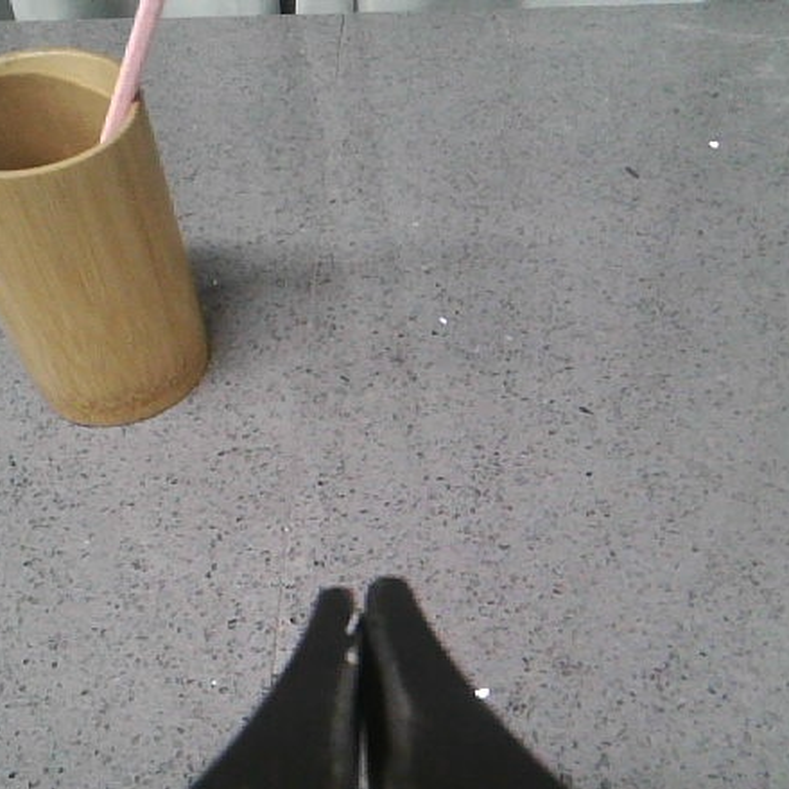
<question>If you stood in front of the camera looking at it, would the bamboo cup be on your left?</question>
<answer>no</answer>
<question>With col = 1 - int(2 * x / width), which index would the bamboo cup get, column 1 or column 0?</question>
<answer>column 1</answer>
